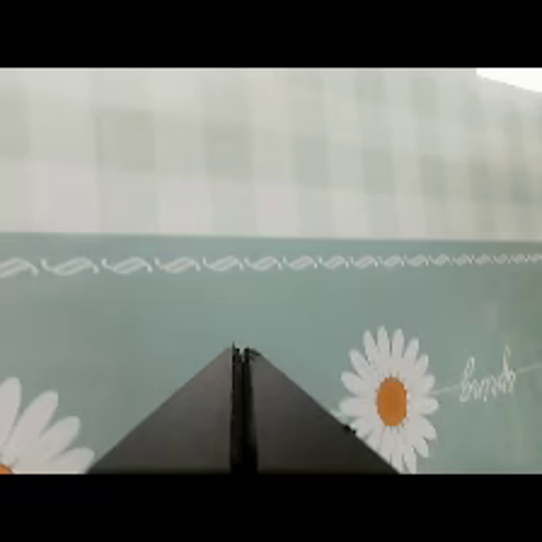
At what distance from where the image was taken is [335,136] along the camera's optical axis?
1.531ft

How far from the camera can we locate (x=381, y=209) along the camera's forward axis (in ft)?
1.608

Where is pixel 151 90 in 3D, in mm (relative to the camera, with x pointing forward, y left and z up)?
(371, 65, 121)

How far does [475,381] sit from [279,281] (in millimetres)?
244

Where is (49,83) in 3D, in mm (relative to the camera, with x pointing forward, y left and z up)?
(332, 116, 113)

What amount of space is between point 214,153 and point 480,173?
320 millimetres

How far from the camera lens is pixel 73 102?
339 millimetres

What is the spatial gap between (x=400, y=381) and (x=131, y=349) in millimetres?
240

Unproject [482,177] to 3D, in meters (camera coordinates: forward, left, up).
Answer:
(0.587, -0.233, 0.104)

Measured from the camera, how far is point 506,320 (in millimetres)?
585

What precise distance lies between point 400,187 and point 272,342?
0.651ft

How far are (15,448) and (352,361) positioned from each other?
25.1 centimetres

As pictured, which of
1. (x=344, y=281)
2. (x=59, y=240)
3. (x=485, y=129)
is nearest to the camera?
(x=59, y=240)

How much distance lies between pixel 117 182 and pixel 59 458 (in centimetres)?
16.1

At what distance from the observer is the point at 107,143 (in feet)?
1.147

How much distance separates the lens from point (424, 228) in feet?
1.715

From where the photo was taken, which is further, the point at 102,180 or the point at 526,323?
the point at 526,323

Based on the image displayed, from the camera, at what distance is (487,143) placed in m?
0.600

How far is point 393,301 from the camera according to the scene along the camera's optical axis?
486 millimetres

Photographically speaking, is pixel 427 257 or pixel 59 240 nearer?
pixel 59 240

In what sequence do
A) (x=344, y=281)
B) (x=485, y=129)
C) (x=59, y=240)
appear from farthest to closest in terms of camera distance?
(x=485, y=129) > (x=344, y=281) > (x=59, y=240)

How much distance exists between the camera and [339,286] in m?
0.452

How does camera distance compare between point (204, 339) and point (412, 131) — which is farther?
point (412, 131)
